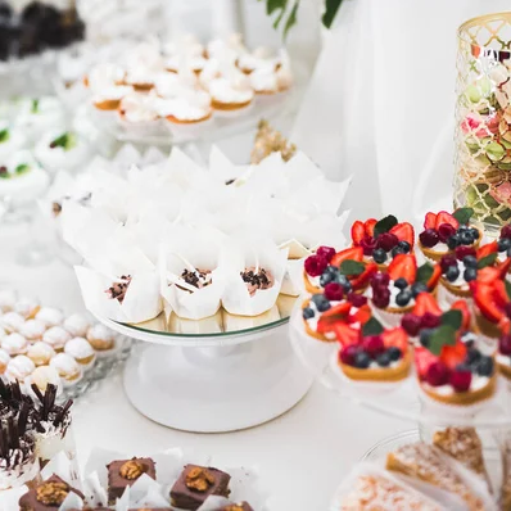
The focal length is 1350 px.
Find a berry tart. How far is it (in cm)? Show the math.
Position in the image: (453, 365)
Endpoints: (434, 328), (474, 403)
Apparent size = sqrt((474 - 434)^2 + (403 - 328)^2) = 85 px
Actual size: about 7.2 cm
Depth = focal length * actual size / apparent size = 1350 * 7.2 / 85 = 114.4 cm
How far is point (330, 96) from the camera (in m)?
1.847
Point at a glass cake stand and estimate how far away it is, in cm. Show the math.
Position in the image: (213, 370)
Endpoints: (123, 375), (311, 375)
Apparent size = 311 - 123 = 188 px
Actual size: about 20.5 cm
Depth = focal length * actual size / apparent size = 1350 * 20.5 / 188 = 147.2 cm
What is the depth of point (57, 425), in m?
1.339
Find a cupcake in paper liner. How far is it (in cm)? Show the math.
Position in the image: (191, 274)
Endpoints: (188, 229), (195, 319)
Apparent size = sqrt((195 - 188)^2 + (319 - 229)^2) = 90 px
Actual size: about 9.6 cm
Depth = focal length * actual size / apparent size = 1350 * 9.6 / 90 = 144.0 cm
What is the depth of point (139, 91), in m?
1.904
